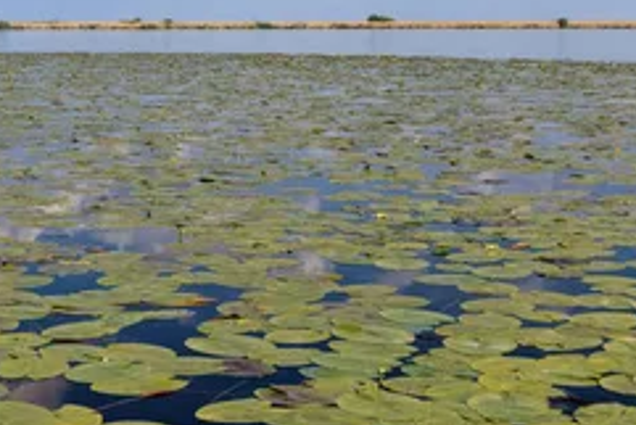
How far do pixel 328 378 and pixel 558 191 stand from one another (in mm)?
5896

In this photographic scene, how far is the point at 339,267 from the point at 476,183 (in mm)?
3886

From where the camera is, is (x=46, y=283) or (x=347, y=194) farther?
(x=347, y=194)

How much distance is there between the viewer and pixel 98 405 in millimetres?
4103

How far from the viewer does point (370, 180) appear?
1022cm

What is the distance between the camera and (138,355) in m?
4.70

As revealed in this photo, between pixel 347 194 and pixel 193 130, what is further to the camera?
pixel 193 130

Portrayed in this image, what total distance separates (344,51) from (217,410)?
165ft

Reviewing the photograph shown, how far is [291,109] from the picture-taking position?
18.4m

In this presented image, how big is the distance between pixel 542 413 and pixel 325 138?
975 centimetres

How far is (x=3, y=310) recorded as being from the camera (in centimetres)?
532

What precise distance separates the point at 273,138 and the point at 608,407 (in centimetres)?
976

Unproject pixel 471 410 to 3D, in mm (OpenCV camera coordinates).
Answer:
(610, 811, 4223)

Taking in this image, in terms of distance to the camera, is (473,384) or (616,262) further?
(616,262)

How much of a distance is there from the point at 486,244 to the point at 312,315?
7.77 feet

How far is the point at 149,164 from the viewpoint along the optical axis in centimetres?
1079

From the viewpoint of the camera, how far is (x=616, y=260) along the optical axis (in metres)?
7.17

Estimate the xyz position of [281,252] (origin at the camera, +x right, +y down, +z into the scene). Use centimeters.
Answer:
(-27, 28, 704)

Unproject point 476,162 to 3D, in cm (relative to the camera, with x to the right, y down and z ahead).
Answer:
(178, -59, 1175)

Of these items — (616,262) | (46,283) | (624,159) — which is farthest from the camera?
(624,159)

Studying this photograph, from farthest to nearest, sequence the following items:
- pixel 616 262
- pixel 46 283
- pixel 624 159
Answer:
pixel 624 159 > pixel 616 262 > pixel 46 283

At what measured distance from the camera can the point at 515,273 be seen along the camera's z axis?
662 centimetres

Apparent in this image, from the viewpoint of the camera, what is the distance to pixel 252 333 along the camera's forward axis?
5.18 m
